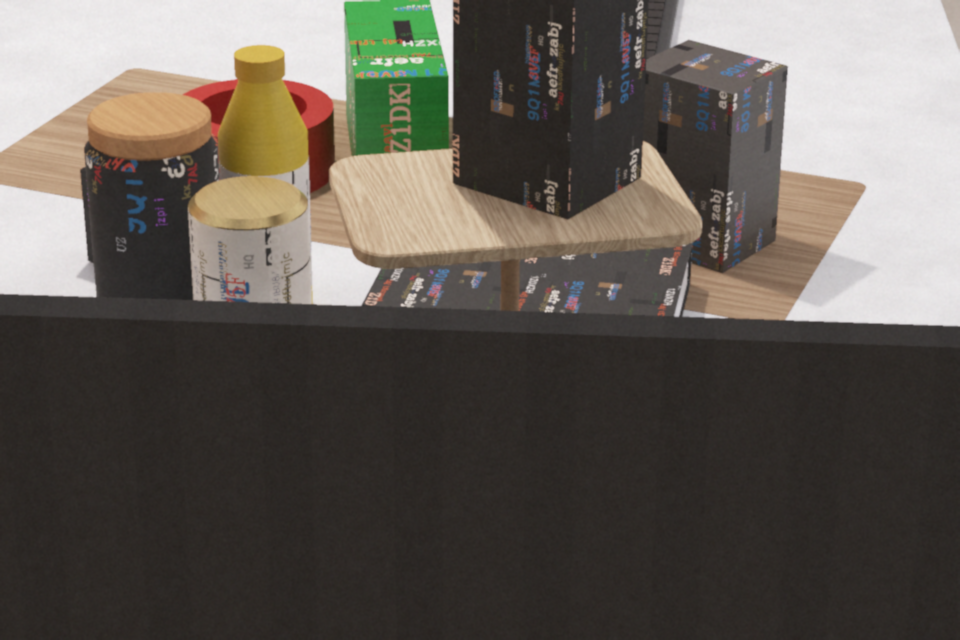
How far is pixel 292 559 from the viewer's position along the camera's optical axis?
0.997m

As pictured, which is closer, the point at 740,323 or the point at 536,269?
the point at 740,323

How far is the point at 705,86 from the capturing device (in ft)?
4.486

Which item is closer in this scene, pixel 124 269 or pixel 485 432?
pixel 485 432

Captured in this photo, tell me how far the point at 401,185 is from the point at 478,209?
5.0 centimetres

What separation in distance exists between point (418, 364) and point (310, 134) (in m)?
0.582

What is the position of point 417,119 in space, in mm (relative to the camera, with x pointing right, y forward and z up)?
(-42, 1484, 135)

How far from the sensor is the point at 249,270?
3.946ft

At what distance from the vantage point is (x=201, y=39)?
1.794 metres

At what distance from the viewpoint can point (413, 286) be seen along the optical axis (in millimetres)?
1328

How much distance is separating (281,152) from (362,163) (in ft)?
0.461

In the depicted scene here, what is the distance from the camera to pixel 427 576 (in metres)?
0.996

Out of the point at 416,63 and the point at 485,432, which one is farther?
the point at 416,63

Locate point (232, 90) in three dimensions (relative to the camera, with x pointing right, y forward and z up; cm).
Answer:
(-17.5, 156.4, 16.2)

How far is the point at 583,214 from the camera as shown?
1.115m

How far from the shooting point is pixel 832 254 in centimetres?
144.0

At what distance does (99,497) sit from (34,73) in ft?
2.638

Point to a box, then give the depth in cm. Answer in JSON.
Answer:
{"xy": [720, 143], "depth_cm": 137.6}
